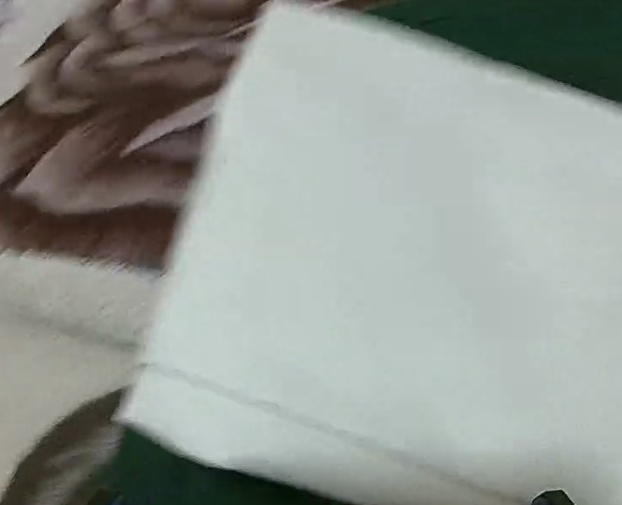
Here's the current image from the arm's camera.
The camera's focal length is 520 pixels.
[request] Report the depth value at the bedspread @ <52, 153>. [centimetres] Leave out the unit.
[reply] 32.0
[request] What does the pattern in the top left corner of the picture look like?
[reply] A large brown flower
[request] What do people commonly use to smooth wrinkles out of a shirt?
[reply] A hot iron
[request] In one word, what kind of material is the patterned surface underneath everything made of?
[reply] Fabric
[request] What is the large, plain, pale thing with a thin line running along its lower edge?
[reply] It looks like a piece of white cloth with a seam near its edge.
